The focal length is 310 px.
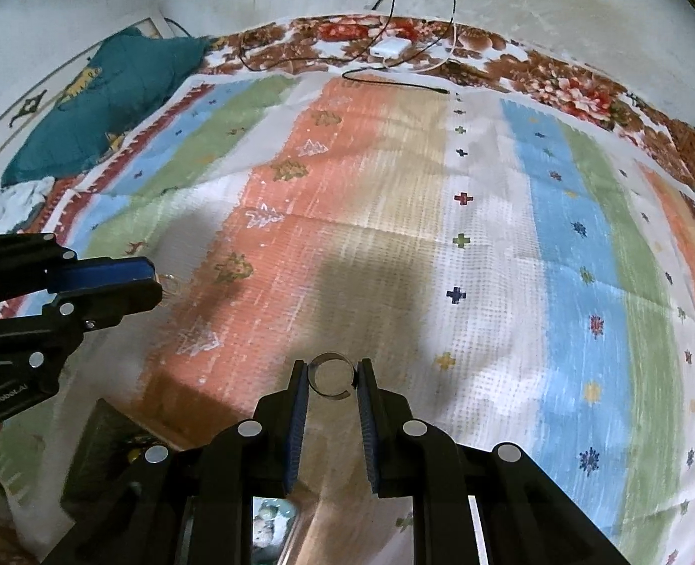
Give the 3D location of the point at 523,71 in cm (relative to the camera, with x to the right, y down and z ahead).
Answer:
(41.8, -50.4, 50.9)

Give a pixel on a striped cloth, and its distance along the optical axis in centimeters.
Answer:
(388, 196), 30.1 centimeters

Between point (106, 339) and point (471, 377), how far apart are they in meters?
0.316

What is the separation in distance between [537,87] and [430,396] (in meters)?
0.707

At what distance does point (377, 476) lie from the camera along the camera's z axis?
0.219 ft

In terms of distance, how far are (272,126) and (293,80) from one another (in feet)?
0.665

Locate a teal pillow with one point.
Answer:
(104, 101)

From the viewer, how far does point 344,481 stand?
16.5 cm

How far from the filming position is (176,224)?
0.298 meters

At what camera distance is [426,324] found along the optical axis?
0.740 feet

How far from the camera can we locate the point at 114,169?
40.2cm

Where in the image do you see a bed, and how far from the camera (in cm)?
[562, 96], 47.6 cm

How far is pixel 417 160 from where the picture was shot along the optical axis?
0.339 metres

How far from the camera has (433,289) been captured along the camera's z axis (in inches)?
9.52

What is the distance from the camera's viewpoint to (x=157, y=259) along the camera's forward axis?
0.273 meters

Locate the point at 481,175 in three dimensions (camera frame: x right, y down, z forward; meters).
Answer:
(0.156, -0.125, 0.319)

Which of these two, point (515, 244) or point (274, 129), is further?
point (274, 129)

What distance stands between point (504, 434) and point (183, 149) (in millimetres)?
525

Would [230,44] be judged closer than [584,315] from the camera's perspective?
No

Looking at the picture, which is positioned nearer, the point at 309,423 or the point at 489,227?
the point at 309,423
